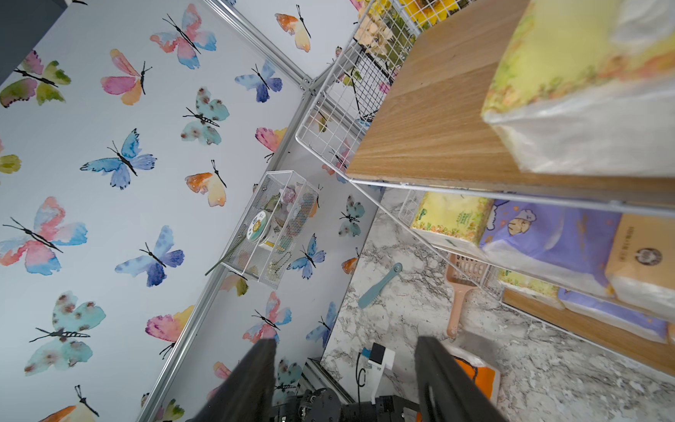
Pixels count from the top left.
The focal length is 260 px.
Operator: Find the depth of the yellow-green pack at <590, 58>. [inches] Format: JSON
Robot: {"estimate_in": 3.3}
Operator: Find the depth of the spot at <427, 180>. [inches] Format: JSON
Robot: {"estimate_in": 7.4}
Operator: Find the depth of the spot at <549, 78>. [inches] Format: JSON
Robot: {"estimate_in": 3.7}
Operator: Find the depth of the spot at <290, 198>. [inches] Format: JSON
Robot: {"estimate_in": 26.4}
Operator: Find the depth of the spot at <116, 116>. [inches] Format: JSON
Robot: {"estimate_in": 23.9}
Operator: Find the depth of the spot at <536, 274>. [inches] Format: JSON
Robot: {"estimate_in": 9.0}
